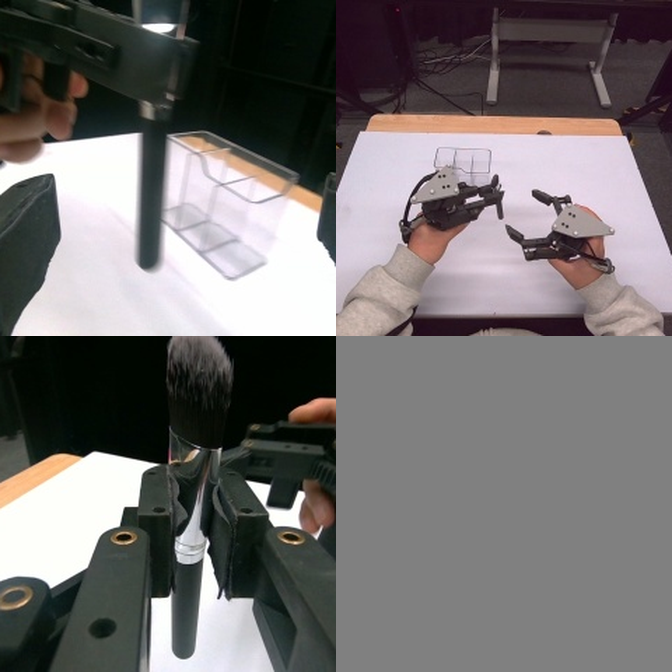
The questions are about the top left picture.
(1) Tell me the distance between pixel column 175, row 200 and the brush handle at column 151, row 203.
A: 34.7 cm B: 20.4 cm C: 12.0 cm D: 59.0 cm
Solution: B
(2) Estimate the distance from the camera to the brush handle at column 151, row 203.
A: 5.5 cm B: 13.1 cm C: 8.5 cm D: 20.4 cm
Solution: B
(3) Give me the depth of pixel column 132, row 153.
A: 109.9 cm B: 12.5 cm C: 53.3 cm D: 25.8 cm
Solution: C
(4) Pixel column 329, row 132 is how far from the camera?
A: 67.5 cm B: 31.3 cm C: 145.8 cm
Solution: C
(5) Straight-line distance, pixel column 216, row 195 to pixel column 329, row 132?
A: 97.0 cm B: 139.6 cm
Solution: B
